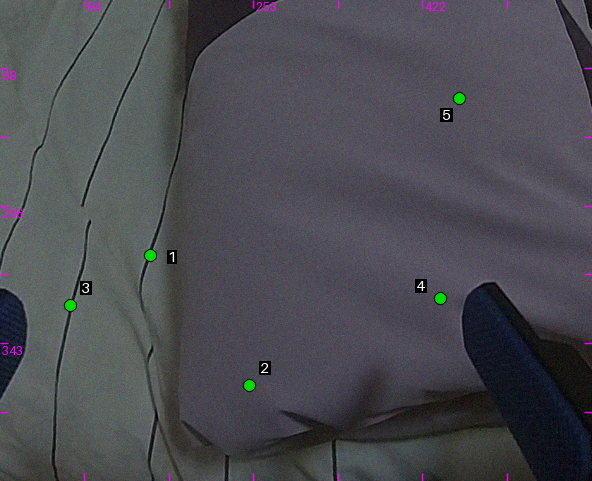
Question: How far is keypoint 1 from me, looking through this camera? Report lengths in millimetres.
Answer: ~298mm

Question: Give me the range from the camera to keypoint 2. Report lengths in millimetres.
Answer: ~179mm

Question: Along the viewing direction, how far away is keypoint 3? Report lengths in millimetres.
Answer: ~275mm

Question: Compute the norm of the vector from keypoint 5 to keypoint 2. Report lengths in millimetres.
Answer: ~128mm

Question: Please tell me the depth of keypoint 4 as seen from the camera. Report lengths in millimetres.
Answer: ~166mm

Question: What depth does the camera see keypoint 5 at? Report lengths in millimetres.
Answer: ~187mm

